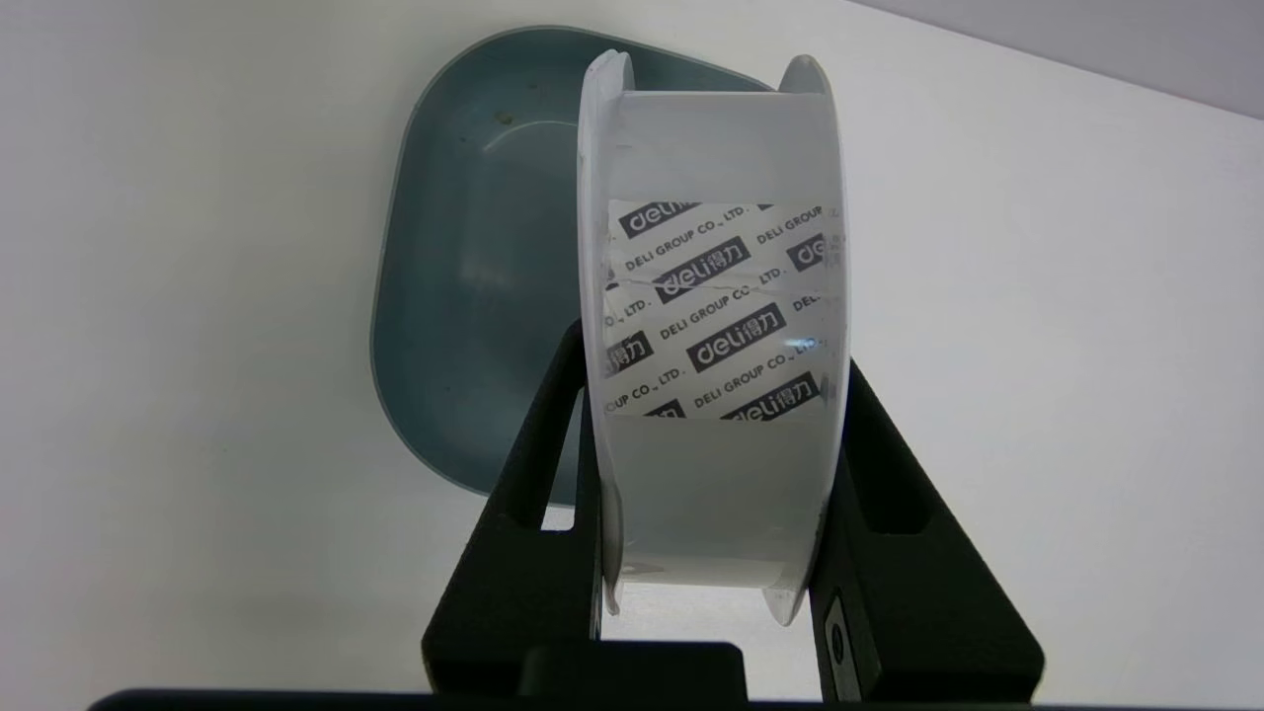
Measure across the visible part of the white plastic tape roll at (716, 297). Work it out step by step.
Real span ≈ 3.2 cm
Edge pixels: (586, 340), (848, 334)
Span in pixels = sqrt((848 - 586)^2 + (340 - 334)^2) = 262 px
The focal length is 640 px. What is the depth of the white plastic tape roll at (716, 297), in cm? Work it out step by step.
Depth = focal length * real span / span in pixels = 640 * 3.2 / 262 = 7.8 cm
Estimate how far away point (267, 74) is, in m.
0.187
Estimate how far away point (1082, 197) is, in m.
0.262
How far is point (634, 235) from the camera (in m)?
0.082
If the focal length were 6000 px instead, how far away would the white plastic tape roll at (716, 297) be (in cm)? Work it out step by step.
Depth = focal length * real span / span in pixels = 6000 * 3.2 / 262 = 73.3 cm
